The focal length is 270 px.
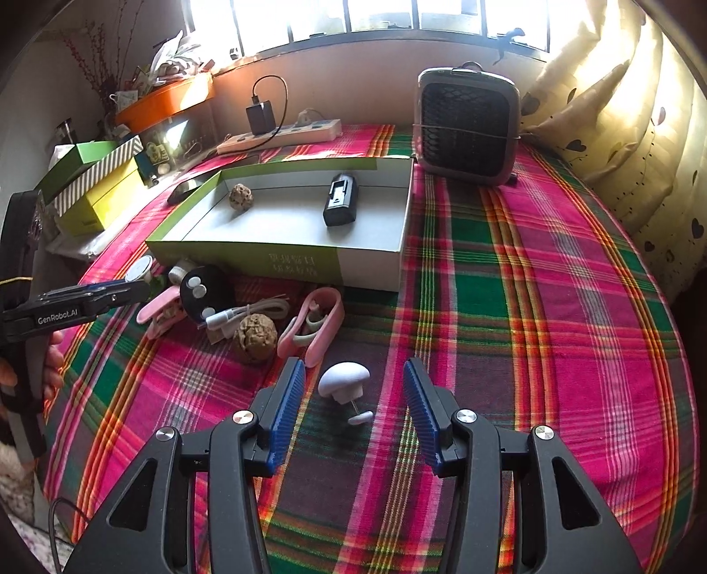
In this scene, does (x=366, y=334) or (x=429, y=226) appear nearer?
(x=366, y=334)

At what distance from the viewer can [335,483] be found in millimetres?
108

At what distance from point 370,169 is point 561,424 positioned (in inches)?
10.65

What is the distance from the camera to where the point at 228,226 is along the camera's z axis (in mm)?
259

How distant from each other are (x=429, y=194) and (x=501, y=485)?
0.870 feet

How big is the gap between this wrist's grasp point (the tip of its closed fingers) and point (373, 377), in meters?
0.02

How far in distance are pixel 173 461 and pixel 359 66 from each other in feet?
2.09

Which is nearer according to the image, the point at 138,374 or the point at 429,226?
the point at 138,374

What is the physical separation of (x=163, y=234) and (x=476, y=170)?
1.105 feet

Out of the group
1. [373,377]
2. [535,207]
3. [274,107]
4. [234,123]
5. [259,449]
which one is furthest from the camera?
[234,123]

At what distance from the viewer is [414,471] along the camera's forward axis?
0.11m

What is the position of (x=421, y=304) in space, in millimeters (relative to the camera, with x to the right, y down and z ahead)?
(45, 5, 171)

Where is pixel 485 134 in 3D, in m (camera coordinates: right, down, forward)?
(0.135, -0.165, 0.215)

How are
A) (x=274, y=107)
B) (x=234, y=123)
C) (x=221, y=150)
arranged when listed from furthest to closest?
(x=234, y=123) > (x=274, y=107) > (x=221, y=150)

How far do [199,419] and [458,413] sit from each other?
0.464ft

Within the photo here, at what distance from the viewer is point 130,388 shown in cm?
14.6

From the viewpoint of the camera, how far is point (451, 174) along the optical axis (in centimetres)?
27.0

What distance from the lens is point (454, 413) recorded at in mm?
77

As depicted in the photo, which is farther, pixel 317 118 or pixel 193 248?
pixel 317 118

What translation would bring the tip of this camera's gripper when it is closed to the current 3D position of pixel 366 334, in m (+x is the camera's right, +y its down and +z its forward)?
(0.008, -0.014, 0.032)

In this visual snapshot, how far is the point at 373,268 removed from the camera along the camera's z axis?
0.544 feet

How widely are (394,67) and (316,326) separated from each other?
1.792 ft

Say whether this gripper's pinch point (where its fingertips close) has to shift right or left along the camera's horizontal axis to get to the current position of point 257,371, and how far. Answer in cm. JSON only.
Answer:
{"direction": "left", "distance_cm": 5.7}

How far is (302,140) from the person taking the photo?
422 millimetres

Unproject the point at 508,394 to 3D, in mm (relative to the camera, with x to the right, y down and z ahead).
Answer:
(86, 54, 124)

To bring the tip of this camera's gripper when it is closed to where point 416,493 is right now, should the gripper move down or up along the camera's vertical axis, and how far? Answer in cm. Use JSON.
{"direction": "down", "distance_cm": 5.5}

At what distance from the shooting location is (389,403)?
132 mm
